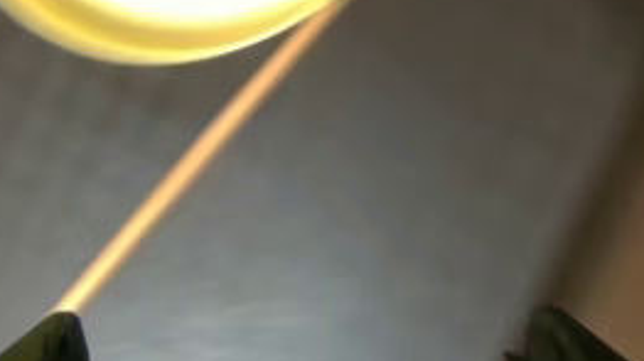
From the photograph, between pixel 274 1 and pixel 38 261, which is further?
pixel 38 261

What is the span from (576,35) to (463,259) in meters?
0.08

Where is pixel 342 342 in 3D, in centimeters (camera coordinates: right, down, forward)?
(0.7, 5.6, 28.7)

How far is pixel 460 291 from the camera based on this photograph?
0.28 metres

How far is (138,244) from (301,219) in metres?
0.06

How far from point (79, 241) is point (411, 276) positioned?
0.406 ft

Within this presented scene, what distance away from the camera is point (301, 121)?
0.925ft

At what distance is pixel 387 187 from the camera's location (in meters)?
0.28

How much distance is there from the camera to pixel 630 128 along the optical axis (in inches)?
10.33

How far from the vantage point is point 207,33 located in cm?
28.3

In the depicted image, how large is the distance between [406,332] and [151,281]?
0.309ft

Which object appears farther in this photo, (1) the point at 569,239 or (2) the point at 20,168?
(2) the point at 20,168

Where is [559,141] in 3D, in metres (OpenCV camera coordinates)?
(0.078, -0.013, 0.267)

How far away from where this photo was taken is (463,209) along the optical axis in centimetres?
27.5

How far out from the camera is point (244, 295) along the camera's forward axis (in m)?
0.29

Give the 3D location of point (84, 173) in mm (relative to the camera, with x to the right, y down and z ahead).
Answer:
(-89, -3, 298)

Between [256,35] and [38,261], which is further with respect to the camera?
[38,261]

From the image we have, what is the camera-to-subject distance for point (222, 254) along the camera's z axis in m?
0.29

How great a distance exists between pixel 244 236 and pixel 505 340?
3.76 inches

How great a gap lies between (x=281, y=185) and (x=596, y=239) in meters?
0.11

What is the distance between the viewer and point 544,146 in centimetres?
26.8
